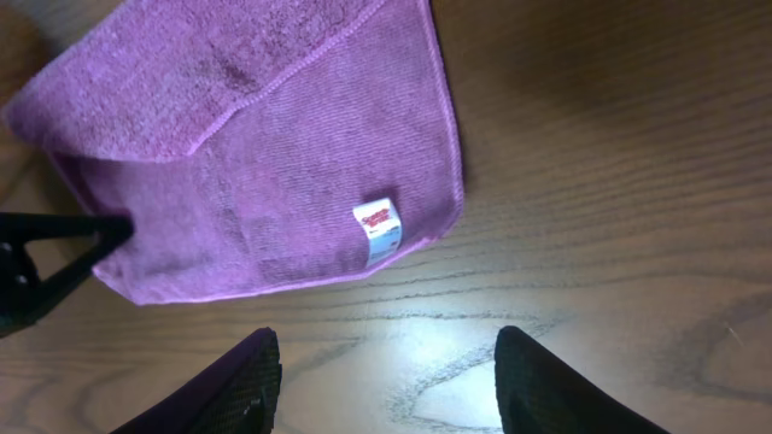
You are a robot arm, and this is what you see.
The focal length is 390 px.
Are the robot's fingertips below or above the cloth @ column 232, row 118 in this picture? below
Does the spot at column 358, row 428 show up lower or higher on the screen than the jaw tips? lower
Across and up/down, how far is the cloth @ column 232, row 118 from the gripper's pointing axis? 3.6 inches to the left; 1.0 inches up
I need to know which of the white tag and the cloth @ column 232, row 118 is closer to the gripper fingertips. the white tag
